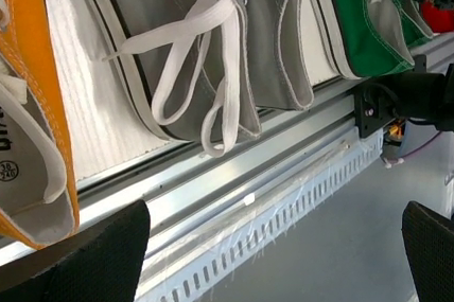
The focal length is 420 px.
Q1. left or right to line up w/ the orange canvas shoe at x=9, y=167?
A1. left

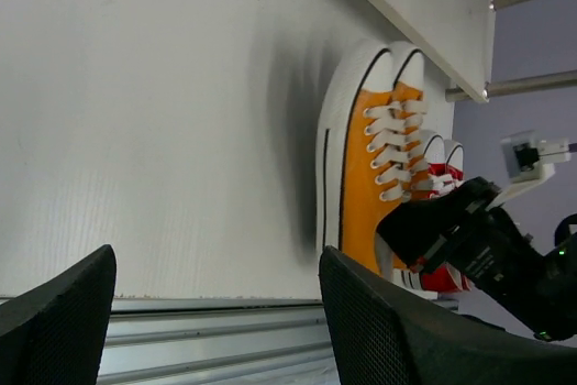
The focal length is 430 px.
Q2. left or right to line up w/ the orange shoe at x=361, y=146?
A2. right

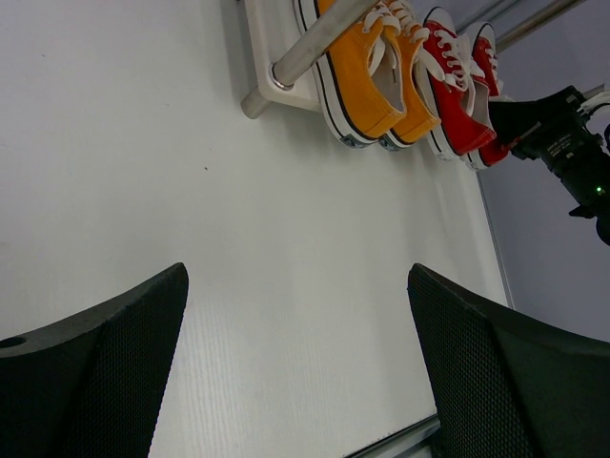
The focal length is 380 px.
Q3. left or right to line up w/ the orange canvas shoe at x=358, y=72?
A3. right

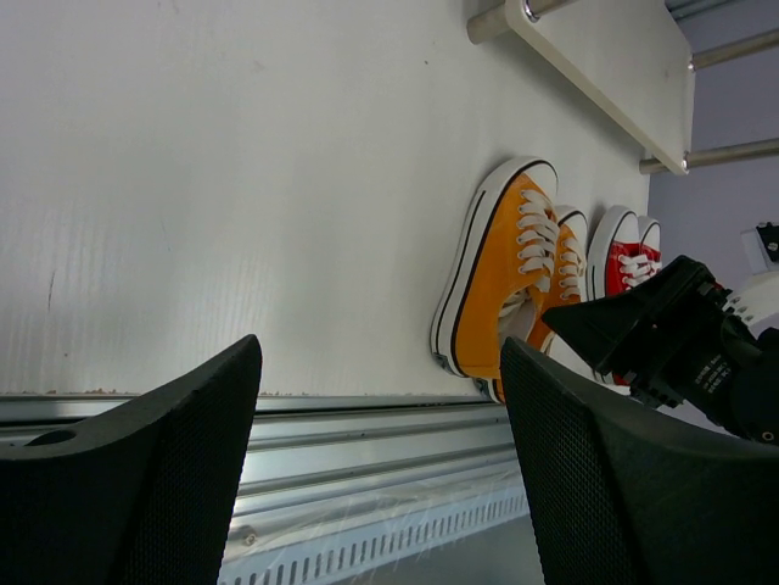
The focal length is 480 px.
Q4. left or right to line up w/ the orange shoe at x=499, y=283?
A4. right

